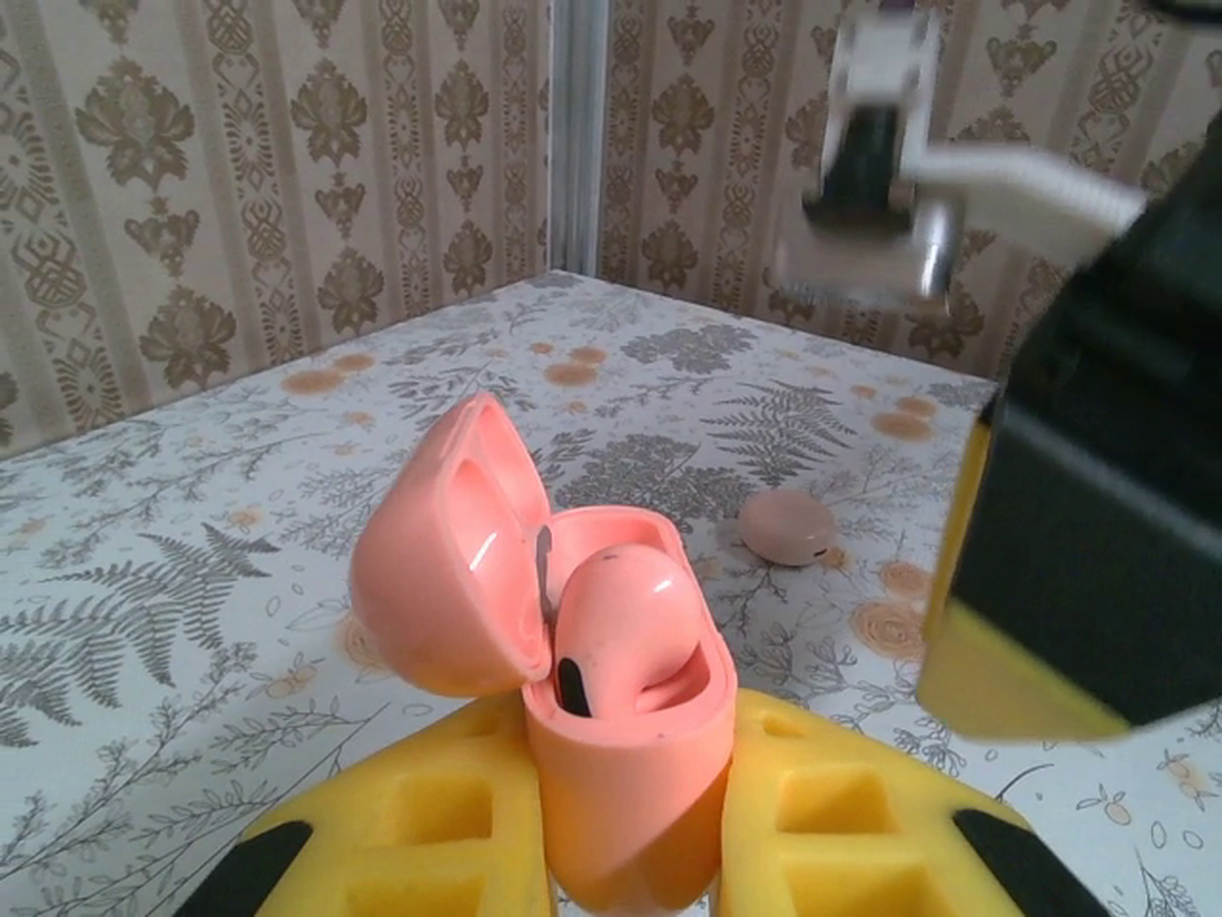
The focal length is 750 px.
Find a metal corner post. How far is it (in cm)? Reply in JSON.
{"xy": [566, 186], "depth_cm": 79.2}
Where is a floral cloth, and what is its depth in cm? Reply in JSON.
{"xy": [193, 677], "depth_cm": 28.6}
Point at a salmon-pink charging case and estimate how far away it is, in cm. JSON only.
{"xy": [451, 600], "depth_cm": 6.0}
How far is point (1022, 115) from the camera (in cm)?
56.8
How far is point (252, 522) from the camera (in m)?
0.374
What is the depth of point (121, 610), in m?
0.315
